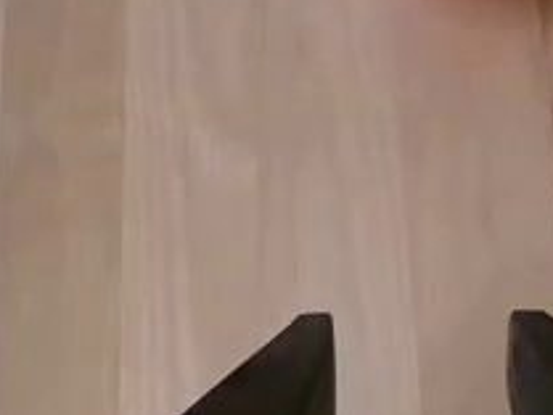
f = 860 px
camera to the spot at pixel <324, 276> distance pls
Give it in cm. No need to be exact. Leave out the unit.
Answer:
26
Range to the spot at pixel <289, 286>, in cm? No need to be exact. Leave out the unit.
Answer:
26
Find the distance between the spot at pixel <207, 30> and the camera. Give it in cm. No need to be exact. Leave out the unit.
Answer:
30
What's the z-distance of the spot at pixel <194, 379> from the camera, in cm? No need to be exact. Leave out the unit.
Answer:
26
